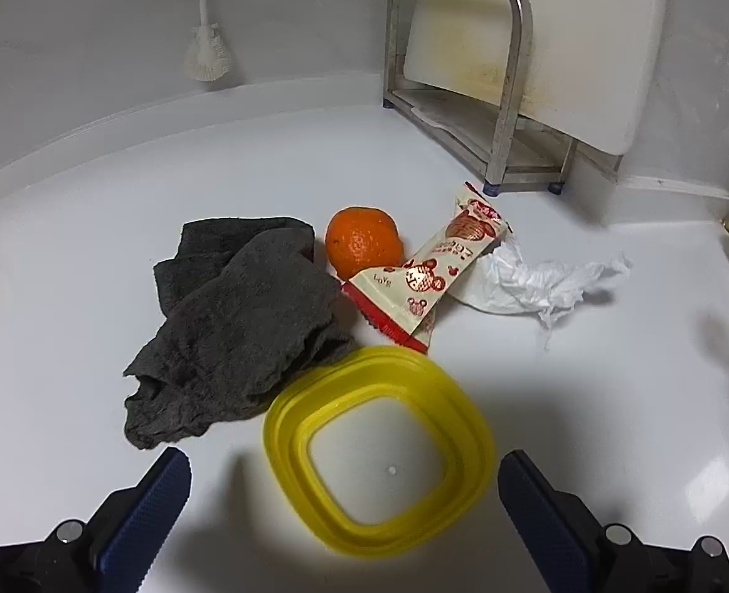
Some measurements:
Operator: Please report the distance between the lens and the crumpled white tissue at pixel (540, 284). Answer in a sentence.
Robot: Its depth is about 0.168 meters.
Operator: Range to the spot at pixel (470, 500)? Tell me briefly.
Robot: Somewhere near 0.118 meters.
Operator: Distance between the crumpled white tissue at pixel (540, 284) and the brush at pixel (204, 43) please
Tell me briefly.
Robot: roughly 0.370 meters
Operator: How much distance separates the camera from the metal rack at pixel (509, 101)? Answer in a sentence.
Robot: The metal rack at pixel (509, 101) sits about 0.221 meters away.
